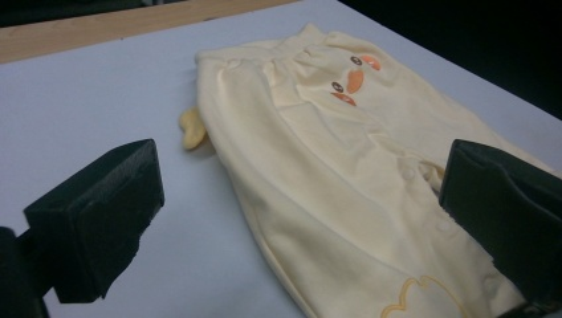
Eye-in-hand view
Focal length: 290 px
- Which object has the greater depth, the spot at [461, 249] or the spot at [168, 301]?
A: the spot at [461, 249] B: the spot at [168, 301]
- A
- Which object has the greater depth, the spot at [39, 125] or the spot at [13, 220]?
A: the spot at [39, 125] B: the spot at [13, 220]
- A
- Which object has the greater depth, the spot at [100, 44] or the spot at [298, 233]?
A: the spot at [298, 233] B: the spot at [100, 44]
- B
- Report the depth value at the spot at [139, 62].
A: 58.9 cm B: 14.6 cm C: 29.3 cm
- C
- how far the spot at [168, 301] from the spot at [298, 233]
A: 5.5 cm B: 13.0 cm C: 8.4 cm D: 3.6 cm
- C
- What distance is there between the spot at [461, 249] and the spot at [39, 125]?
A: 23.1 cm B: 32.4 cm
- B
